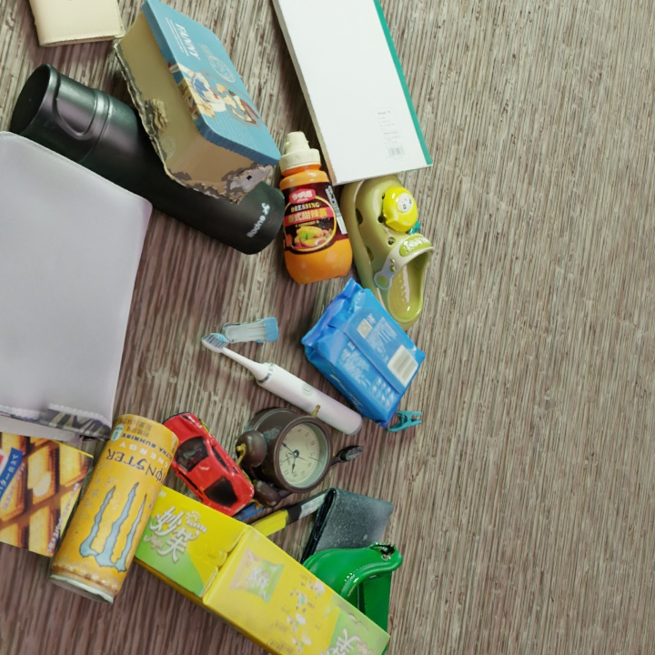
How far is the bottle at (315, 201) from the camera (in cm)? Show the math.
Edges: (300, 131), (318, 281)
Actual size across the view ≈ 15.0 cm
Size in the image = √((318 - 300)² + (281 - 131)²) = 151 px
Focal length ≈ 830 px
Depth = focal length × actual size / size in the image = 830 × 15.0 / 151 = 82.5 cm
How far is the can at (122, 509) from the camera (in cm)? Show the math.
Edges: (152, 419), (78, 593)
Actual size across the view ≈ 15.5 cm
Size in the image = √((152 - 78)² + (593 - 419)²) = 189 px
Depth = focal length × actual size / size in the image = 830 × 15.5 / 189 = 68.1 cm
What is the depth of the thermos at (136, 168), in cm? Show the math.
Edges: (20, 92), (280, 229)
Actual size across the view ≈ 25.2 cm
Size in the image = √((280 - 20)² + (229 - 92)²) = 294 px
Depth = focal length × actual size / size in the image = 830 × 25.2 / 294 = 71.1 cm
